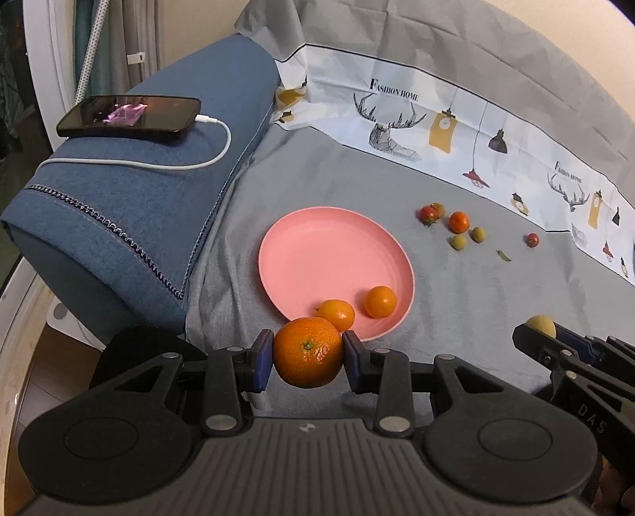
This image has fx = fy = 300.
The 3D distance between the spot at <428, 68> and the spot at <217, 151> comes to 22.8 inches.
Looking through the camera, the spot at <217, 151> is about 12.1 inches away.
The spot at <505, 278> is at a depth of 17.5 inches.
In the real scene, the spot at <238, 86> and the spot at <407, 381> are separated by 18.4 inches, point to point.
